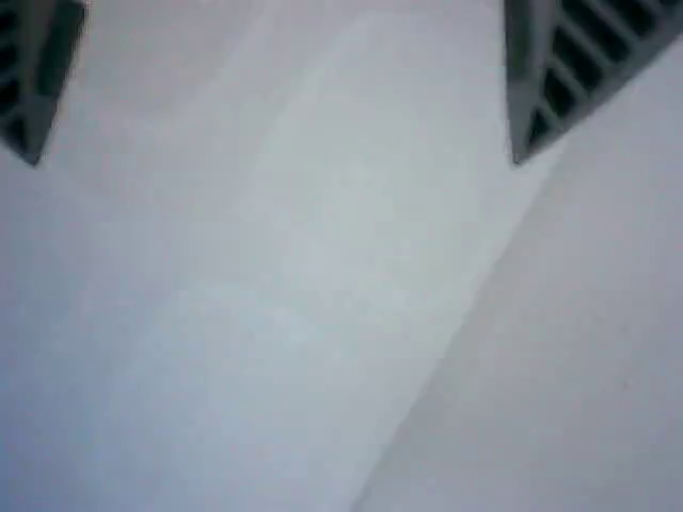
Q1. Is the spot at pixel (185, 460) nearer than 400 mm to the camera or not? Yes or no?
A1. yes

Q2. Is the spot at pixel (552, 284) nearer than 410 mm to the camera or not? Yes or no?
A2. yes

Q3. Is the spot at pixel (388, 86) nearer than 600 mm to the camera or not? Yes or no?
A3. yes

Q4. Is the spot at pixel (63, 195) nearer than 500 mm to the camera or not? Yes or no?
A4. yes

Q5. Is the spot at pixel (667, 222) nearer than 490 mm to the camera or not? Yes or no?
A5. yes

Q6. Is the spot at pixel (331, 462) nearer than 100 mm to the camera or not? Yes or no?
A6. no

